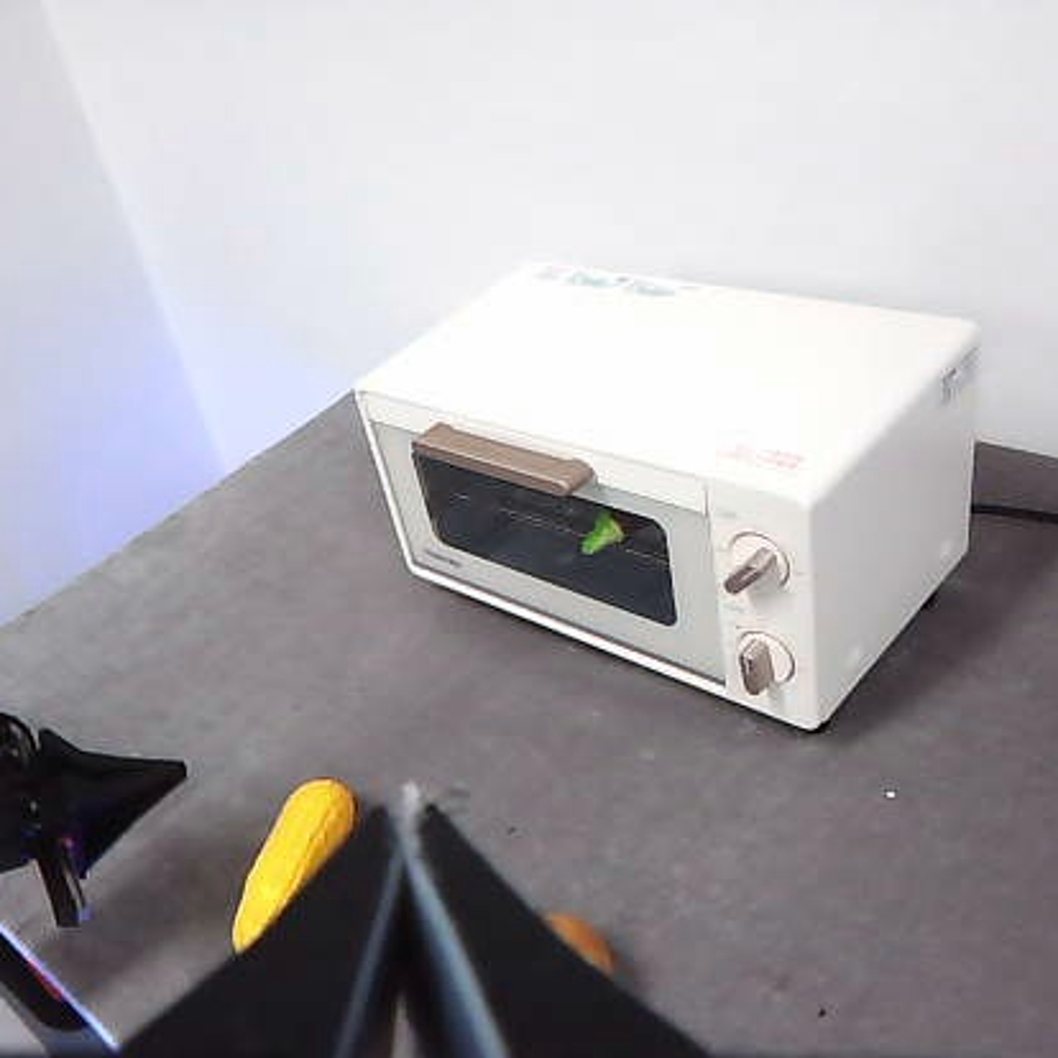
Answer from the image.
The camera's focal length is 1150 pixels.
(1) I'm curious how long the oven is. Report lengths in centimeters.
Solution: 41.5
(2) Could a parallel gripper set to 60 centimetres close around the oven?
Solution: yes
